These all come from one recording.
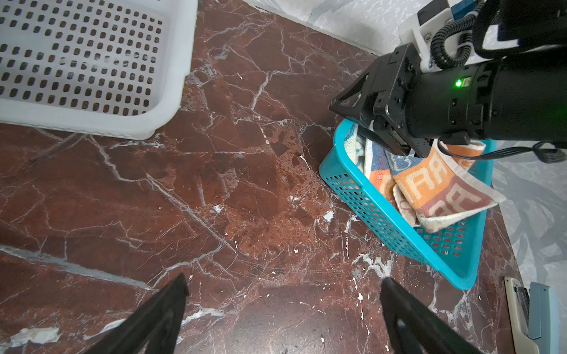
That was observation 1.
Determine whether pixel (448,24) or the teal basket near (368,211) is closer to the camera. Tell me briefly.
Pixel (448,24), it seems.
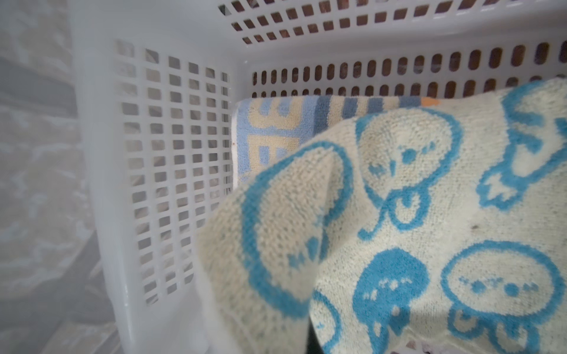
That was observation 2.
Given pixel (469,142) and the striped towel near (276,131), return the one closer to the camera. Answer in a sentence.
Pretty sure it's pixel (469,142).
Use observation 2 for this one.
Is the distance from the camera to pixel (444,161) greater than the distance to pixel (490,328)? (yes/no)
No
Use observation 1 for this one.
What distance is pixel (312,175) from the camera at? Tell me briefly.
13.1 in or so.
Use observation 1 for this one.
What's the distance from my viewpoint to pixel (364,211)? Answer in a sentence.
It's about 12.0 in away.
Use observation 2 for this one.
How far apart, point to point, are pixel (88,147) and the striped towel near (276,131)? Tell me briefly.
Looks like 4.4 in.
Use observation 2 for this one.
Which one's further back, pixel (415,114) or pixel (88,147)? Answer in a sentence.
It's pixel (88,147).
